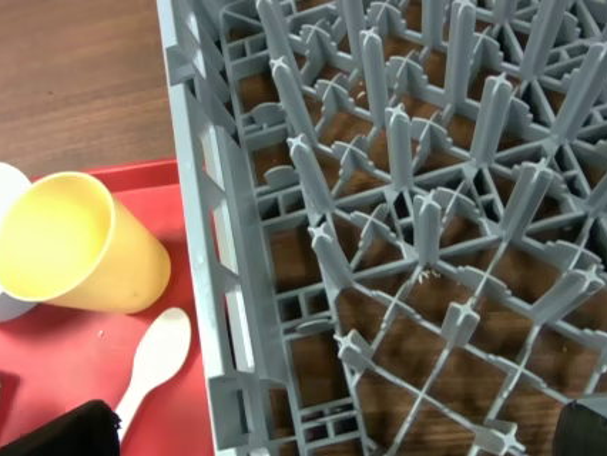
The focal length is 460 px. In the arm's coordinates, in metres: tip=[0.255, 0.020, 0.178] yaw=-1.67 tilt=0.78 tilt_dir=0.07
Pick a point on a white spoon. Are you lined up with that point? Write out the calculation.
White spoon: at (163, 348)
Going straight down, the gripper lands at: (386, 421)
Offset right in the image ≈ -0.145 m
Offset up in the image ≈ 0.044 m
Image right, in the arm's axes = (cos(yaw), sin(yaw)) = (cos(-1.67), sin(-1.67)) = (-0.099, -0.995)
Image up, in the arm's axes = (-sin(yaw), cos(yaw)) = (0.995, -0.099)
Move = offset right · image right + offset up · image up = -0.145 · (-0.099, -0.995) + 0.044 · (0.995, -0.099) = (0.058, 0.140) m
Goal = tip + move = (0.255, 0.020) + (0.058, 0.140) = (0.313, 0.160) m
Distance to move = √(0.058² + 0.140²) = 0.152 m
Lined up (within 0.02 m)? 0.152 ≥ 0.02, so no
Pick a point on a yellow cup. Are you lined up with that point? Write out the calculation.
Yellow cup: at (71, 234)
Going straight down, the gripper lands at: (386, 421)
Offset right in the image ≈ -0.196 m
Offset up in the image ≈ 0.110 m
Image right, in the arm's axes = (cos(yaw), sin(yaw)) = (cos(-1.67), sin(-1.67)) = (-0.099, -0.995)
Image up, in the arm's axes = (-sin(yaw), cos(yaw)) = (0.995, -0.099)
Move = offset right · image right + offset up · image up = -0.196 · (-0.099, -0.995) + 0.110 · (0.995, -0.099) = (0.129, 0.184) m
Goal = tip + move = (0.255, 0.020) + (0.129, 0.184) = (0.384, 0.204) m
Distance to move = √(0.129² + 0.184²) = 0.225 m
Lined up (within 0.02 m)? 0.225 ≥ 0.02, so no
